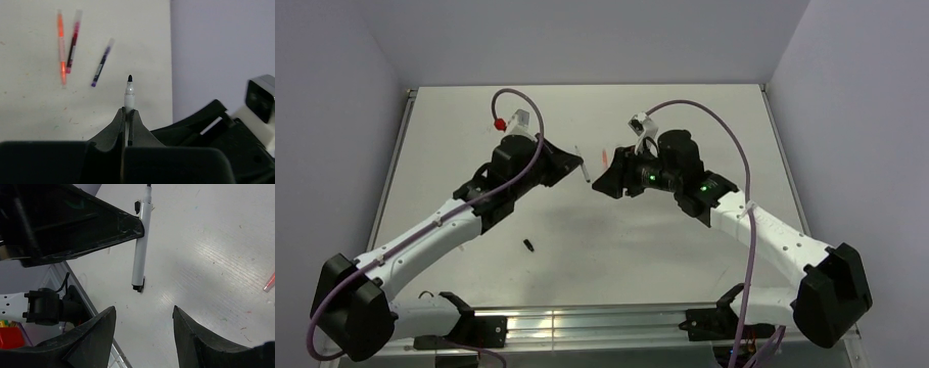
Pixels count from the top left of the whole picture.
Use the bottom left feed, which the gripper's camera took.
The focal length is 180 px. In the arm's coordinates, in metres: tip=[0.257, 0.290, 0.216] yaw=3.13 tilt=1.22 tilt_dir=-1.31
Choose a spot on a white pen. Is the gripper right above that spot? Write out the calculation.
White pen: pixel (140, 243)
Spot straight below the gripper: (220, 323)
Offset right in the image ≈ 0.007 m, after correcting for the viewing angle (in raw pixels, the point is left of the landing spot)
Offset up in the image ≈ 0.053 m
Image right, in the arm's axes = (cos(yaw), sin(yaw)) = (cos(3.13), sin(3.13)) = (-1.000, 0.012)
Image up, in the arm's axes = (-sin(yaw), cos(yaw)) = (-0.012, -1.000)
Move = offset right × image right + offset up × image up = 0.007 × (-1.000, 0.012) + 0.053 × (-0.012, -1.000) = (-0.008, -0.053) m
Target = tip + move = (0.257, 0.290) + (-0.008, -0.053) = (0.249, 0.237) m
Distance to move = √((-0.008)² + (-0.053)²) = 0.054 m
Lined up (within 0.02 m)? 0.054 ≥ 0.02, so no
